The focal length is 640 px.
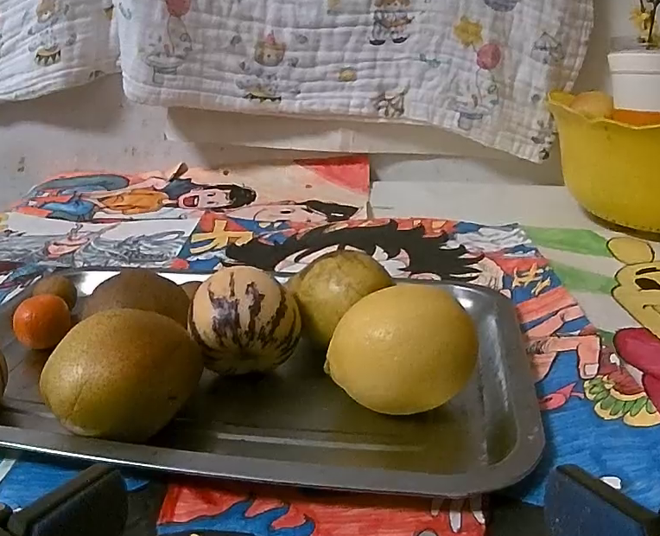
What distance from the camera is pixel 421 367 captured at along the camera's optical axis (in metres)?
0.250

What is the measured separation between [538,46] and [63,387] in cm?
52.8

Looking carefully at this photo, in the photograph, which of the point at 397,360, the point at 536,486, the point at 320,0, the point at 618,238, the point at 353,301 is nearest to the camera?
the point at 536,486

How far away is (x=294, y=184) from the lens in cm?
65.2

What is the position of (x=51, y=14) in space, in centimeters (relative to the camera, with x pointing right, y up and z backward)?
(-29.3, 27.2, -60.2)

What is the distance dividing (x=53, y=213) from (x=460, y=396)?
0.450 m

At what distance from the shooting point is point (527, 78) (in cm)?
59.2

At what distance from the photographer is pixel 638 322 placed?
1.143 feet

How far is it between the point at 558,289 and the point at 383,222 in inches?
7.22

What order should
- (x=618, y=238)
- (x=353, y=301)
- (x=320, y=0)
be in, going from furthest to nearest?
1. (x=320, y=0)
2. (x=618, y=238)
3. (x=353, y=301)

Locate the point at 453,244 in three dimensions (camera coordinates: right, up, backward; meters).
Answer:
(0.094, 0.019, -0.486)

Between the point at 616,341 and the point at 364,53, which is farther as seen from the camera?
the point at 364,53

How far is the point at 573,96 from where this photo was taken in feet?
1.924

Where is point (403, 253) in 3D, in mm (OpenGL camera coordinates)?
(53, 11, -466)

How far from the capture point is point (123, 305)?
290mm

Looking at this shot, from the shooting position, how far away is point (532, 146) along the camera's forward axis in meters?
0.621

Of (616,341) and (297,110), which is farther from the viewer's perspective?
(297,110)

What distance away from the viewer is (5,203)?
2.382 feet

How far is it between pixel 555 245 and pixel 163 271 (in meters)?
0.291

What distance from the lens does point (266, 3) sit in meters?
0.594

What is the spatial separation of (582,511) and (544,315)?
25.1cm

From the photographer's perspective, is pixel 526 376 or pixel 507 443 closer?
pixel 507 443

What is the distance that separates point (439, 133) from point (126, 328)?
18.57 inches
